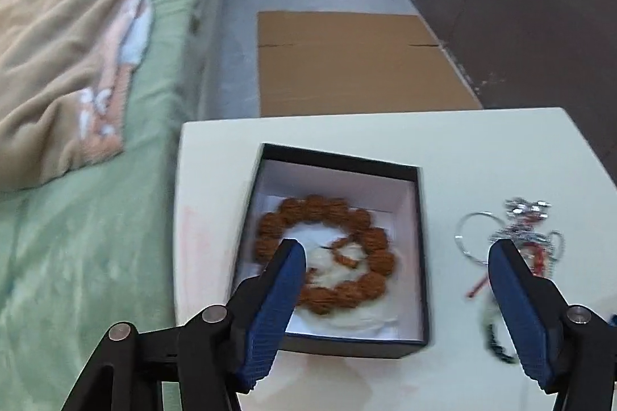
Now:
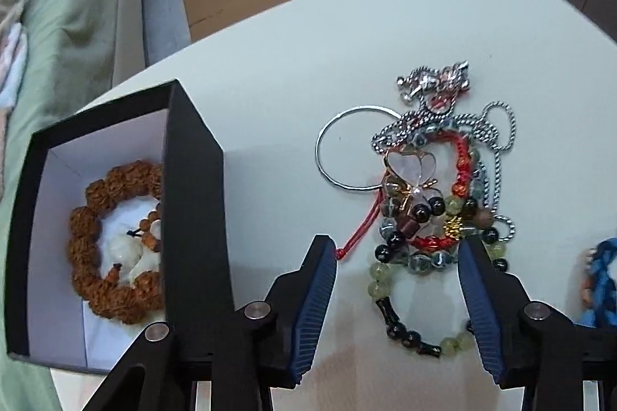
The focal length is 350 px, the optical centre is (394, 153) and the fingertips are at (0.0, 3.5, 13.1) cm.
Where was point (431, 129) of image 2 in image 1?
[524, 239]
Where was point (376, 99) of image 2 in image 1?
[489, 208]
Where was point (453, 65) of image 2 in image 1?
[537, 202]
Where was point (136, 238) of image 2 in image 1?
[328, 254]
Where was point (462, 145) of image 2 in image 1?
[539, 252]
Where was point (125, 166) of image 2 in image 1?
[330, 199]
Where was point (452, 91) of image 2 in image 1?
[535, 218]
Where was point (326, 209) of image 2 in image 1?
[458, 266]
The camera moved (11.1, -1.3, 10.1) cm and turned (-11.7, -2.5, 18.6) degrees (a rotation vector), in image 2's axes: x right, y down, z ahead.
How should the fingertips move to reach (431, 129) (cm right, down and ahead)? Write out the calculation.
In image 1: (524, 239)
Lens distortion: too large to triangulate
Estimated depth ≈ 17.4 cm
Right of the camera = (x − centre x) × depth ÷ focal length = (431 − 394) × 17.4 ÷ 350 = 1.8 cm
Down from the camera = (y − centre y) × depth ÷ focal length = (129 − 153) × 17.4 ÷ 350 = -1.2 cm
Offset = (right, down, depth) − fingertips = (1.8, -1.2, 17.4) − (0.0, 3.5, 13.1) = (1.8, -4.7, 4.3) cm
If I closed now, would that point be between the fingertips? no
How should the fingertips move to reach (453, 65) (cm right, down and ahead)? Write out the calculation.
In image 1: (537, 202)
Lens distortion: too large to triangulate
Estimated depth ≈ 19.4 cm
Right of the camera ≈ 3.4 cm
Down from the camera ≈ -5.0 cm
Offset = (right, down, depth) − fingertips = (3.4, -5.0, 19.4) − (0.0, 3.5, 13.1) = (3.4, -8.5, 6.3) cm
If I closed now, would that point be between the fingertips? no
